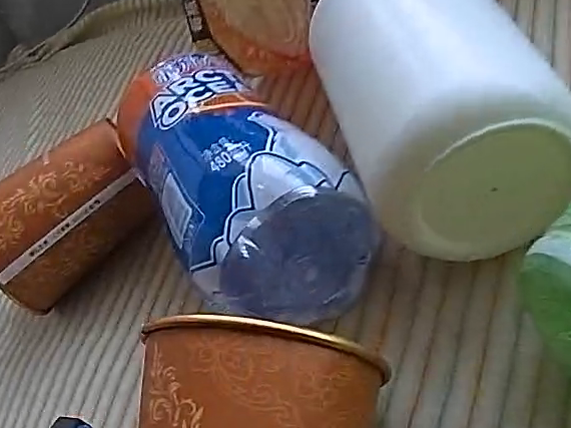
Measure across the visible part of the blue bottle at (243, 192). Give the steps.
Real span ~ 5.9 cm
Edge pixels: (167, 229), (331, 151)
Apparent span = sqrt((331 - 167)**2 + (229 - 151)**2) = 182 px
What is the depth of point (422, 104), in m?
0.161
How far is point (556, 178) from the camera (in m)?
0.177
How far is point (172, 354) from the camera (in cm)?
14.9
